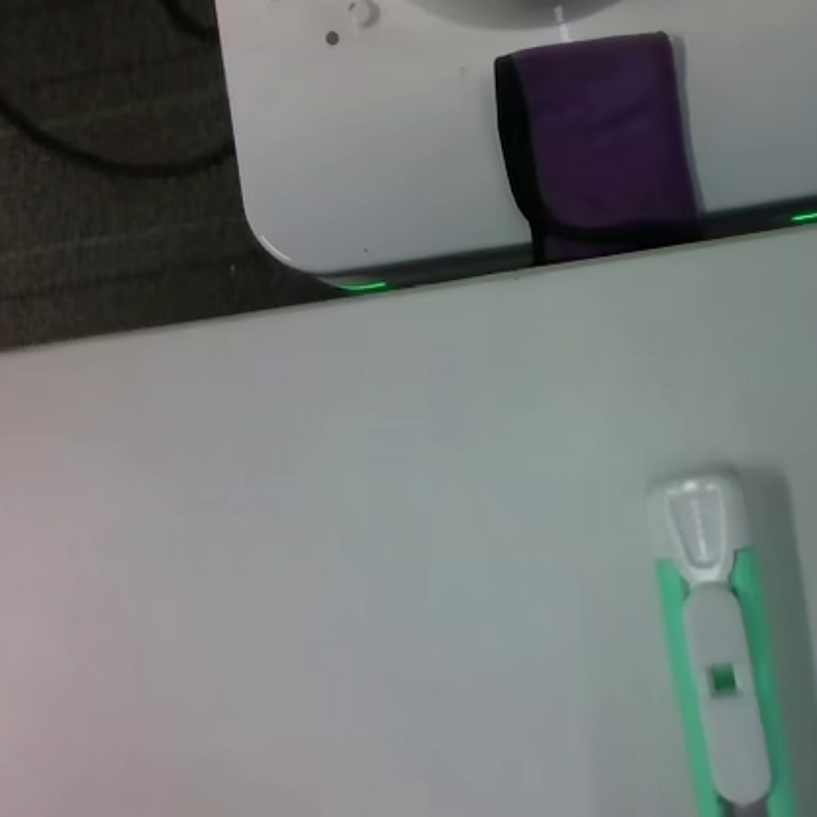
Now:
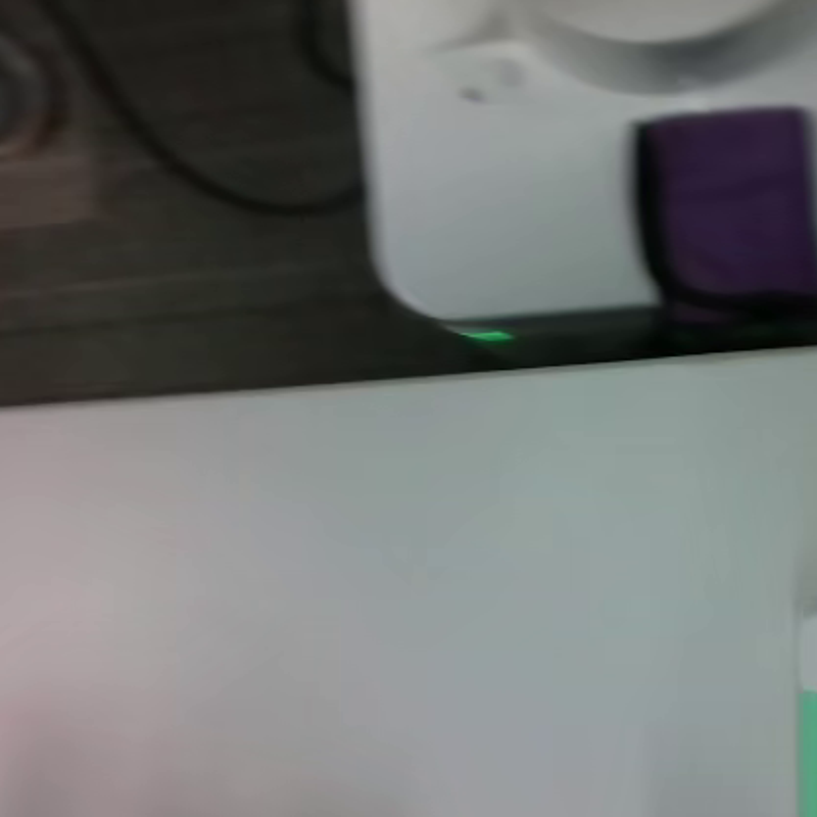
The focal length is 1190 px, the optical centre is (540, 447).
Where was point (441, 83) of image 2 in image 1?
[296, 27]
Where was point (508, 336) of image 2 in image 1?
[384, 284]
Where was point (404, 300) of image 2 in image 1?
[275, 256]
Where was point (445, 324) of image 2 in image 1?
[321, 277]
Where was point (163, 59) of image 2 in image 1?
[12, 22]
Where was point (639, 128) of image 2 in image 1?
[504, 63]
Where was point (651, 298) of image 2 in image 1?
[523, 236]
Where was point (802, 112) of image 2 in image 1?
[667, 38]
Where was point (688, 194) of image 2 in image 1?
[556, 129]
